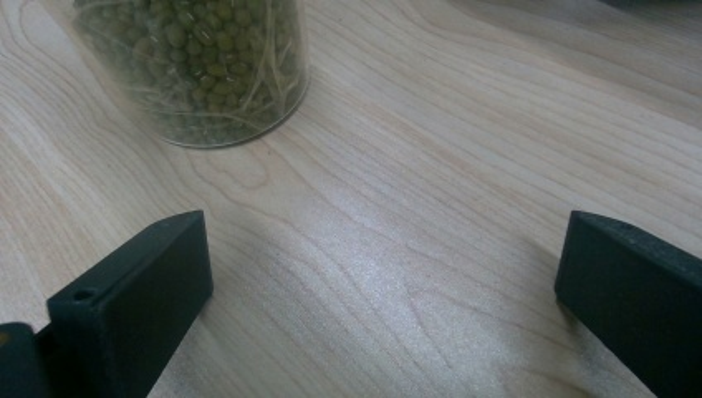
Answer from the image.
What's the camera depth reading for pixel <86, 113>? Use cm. 15.5 centimeters
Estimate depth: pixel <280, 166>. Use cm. 13.7 centimeters
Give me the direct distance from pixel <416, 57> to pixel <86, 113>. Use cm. 14.7 centimeters
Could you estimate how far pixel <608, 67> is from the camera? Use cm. 15.2 centimeters
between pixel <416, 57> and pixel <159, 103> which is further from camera pixel <416, 57>
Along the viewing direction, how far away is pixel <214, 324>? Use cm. 11.0 centimeters
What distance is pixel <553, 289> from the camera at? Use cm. 10.9 centimeters
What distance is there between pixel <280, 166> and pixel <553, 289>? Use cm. 10.1 centimeters
